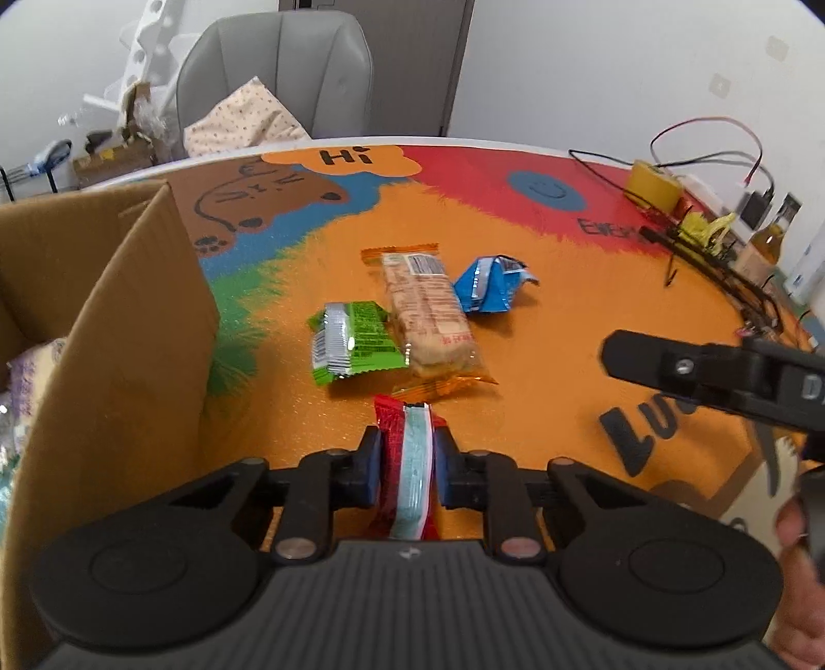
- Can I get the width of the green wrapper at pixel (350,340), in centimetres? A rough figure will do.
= 4
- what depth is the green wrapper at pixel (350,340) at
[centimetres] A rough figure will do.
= 17
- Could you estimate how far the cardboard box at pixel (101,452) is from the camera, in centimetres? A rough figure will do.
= 7
